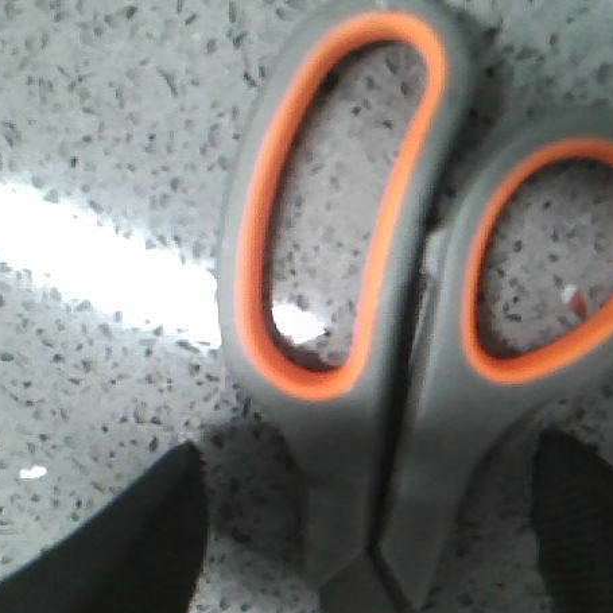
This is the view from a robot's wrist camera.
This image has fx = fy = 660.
the scissors at pixel (391,430) vertical displacement from gripper boresight, wrist camera: up: 0.9 cm
TCP lateral offset to the scissors at pixel (391,430): right: 0.2 cm
